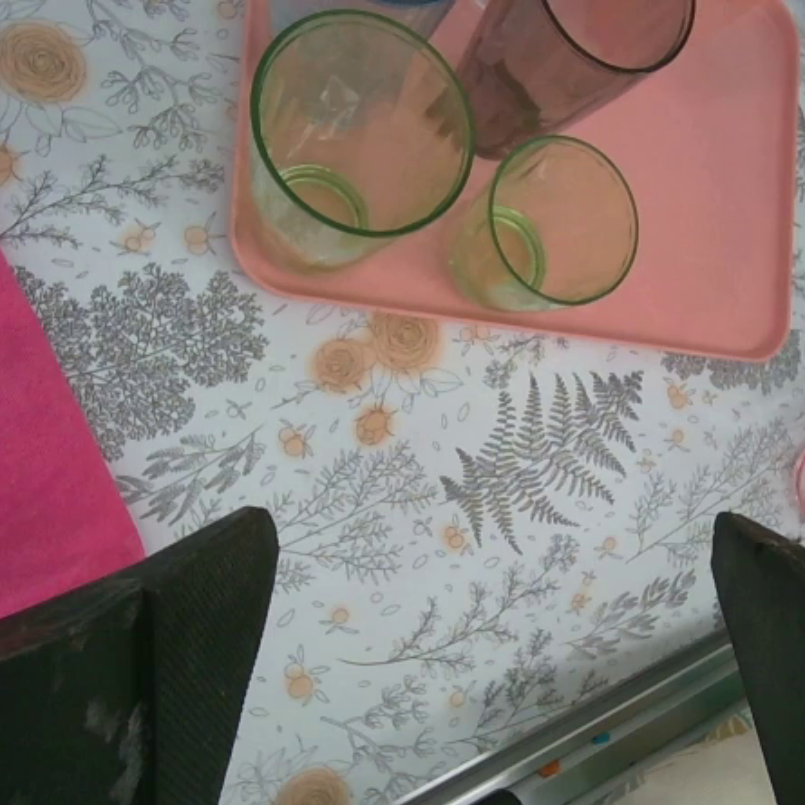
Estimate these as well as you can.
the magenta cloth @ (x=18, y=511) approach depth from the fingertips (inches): 3.7
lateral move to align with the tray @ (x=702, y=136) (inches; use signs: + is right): 5.7
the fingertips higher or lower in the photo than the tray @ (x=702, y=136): lower
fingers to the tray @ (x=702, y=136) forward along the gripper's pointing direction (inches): 15.6
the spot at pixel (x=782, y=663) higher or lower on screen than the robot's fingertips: lower
